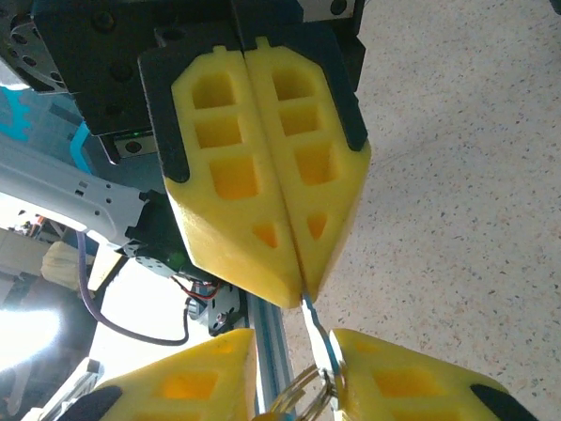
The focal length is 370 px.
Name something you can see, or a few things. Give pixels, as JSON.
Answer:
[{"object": "key", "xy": [316, 330]}]

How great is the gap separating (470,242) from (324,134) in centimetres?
21.3

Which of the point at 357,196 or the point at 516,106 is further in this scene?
the point at 516,106

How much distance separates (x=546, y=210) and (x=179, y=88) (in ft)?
0.784

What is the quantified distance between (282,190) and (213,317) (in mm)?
426

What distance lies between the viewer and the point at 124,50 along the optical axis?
108mm

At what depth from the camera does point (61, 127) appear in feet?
2.235

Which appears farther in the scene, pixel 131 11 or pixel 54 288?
pixel 54 288

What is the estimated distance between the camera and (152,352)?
604 mm

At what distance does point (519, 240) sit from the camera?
0.233 metres

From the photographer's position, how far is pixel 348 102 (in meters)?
0.094

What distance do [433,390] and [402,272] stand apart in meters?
0.240

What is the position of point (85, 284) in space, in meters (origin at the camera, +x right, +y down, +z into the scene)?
(-0.211, 0.080, 0.401)

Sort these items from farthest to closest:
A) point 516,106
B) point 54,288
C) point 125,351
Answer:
point 54,288 > point 125,351 > point 516,106

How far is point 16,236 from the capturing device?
5.090 meters

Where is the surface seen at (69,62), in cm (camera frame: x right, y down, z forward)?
(-6.1, -4.3, 10.7)

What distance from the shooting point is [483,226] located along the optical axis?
25.5cm

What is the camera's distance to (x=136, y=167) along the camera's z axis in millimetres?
764
